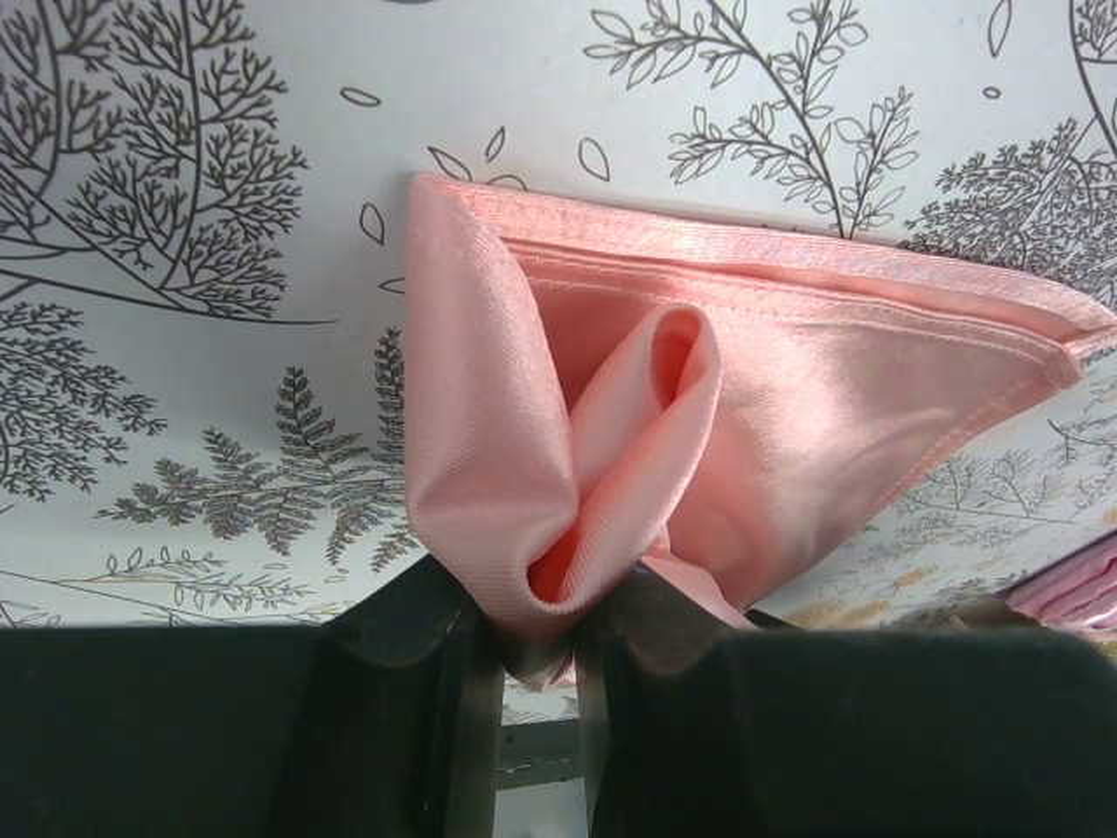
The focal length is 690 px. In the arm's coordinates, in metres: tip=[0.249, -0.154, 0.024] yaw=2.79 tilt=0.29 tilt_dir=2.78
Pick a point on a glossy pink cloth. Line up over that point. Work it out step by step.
Glossy pink cloth: at (692, 397)
Where the gripper would land: (524, 467)
Gap right in the picture ≈ 0.026 m
Gap up in the picture ≈ 0.036 m
Picture right, in the arm's axes = (cos(yaw), sin(yaw)) = (cos(2.79), sin(2.79)) = (-0.939, 0.344)
Picture up, in the arm's axes = (-sin(yaw), cos(yaw)) = (-0.344, -0.939)
Move = gap right · picture right + gap up · picture up = 0.026 · (-0.939, 0.344) + 0.036 · (-0.344, -0.939) = (-0.037, -0.025) m
Target = tip + move = (0.249, -0.154) + (-0.037, -0.025) = (0.212, -0.179) m
Distance to move = √((-0.037)² + (-0.025)²) = 0.045 m
Lined up to begin with (within 0.02 m)? 0.045 ≥ 0.02, so no
